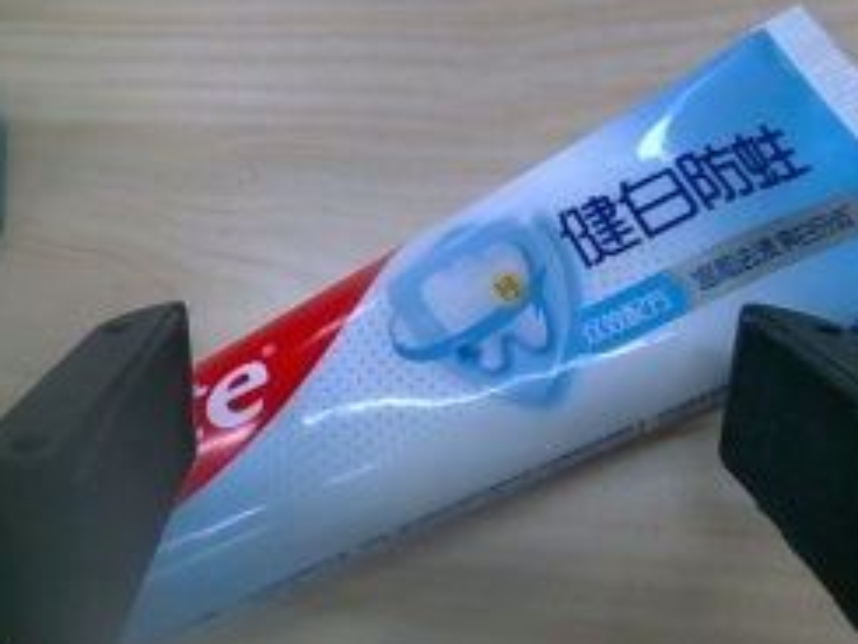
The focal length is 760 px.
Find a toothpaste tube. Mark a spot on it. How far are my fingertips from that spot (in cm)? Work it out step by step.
Where the fingertips would meet: at (451, 344), depth: about 11.2 cm
Toothpaste tube: at (530, 337), depth: about 11.4 cm
Ahead = object depth - fingertip depth = 11.4 - 11.2 = 0.2 cm
Right of the fingertips: about 1.2 cm
Down from the fingertips: about -0.1 cm
Total distance = sqrt(ahead^2 + right^2 + down^2) = sqrt(0.2^2 + 1.2^2 + (-0.1)^2) = 1.2 cm
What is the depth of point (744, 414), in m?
0.10
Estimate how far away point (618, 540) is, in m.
0.12
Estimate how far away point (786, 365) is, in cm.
8.2
